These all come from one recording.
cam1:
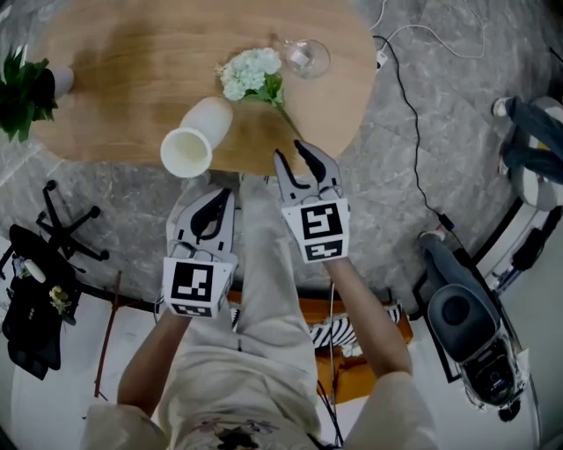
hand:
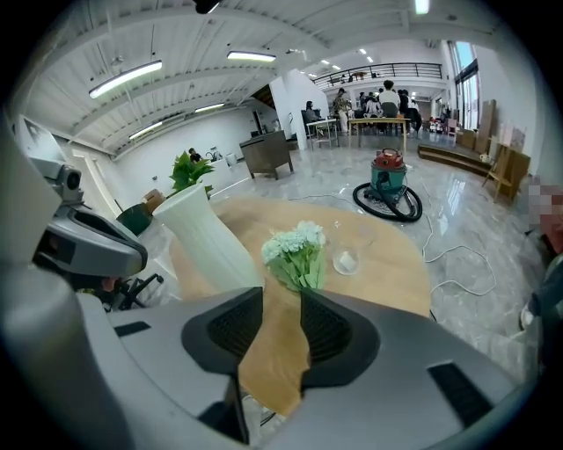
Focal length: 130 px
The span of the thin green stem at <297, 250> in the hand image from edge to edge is 113 millimetres.
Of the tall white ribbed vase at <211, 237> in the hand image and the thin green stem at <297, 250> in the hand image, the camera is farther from the thin green stem.
